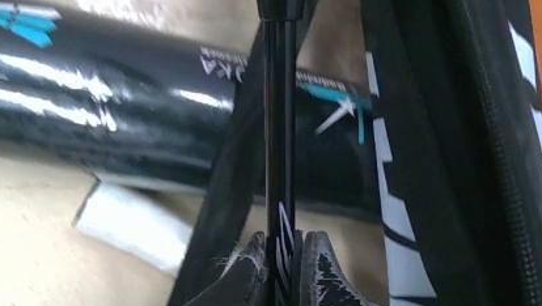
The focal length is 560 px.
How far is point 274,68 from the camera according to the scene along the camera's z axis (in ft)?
0.394

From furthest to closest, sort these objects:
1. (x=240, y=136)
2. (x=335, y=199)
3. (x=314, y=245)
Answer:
(x=335, y=199) > (x=240, y=136) > (x=314, y=245)

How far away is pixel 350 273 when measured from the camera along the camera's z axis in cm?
30.3

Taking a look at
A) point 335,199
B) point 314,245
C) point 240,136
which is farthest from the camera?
point 335,199

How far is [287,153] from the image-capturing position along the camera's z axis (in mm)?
124

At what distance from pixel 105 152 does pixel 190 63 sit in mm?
47

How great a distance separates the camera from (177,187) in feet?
0.781

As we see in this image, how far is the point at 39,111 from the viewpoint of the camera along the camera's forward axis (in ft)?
0.682

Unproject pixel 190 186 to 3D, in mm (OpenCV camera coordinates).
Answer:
(-32, 14, 236)

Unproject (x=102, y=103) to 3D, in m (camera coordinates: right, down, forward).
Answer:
(-0.061, -0.018, 0.212)

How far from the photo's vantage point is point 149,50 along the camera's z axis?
22.1 cm

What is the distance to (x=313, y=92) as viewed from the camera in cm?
23.5

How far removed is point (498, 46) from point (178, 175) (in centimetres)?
13.2

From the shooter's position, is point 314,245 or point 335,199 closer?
point 314,245

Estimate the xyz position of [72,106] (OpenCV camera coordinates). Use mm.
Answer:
(-71, -17, 210)

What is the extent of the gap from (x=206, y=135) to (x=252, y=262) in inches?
4.30

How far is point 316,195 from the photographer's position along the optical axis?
238 mm

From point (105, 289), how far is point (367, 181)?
0.137 m

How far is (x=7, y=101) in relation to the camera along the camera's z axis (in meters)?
0.205

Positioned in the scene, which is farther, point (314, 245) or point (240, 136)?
point (240, 136)

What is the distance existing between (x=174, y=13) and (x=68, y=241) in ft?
0.390

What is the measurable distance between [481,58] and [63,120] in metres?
0.146
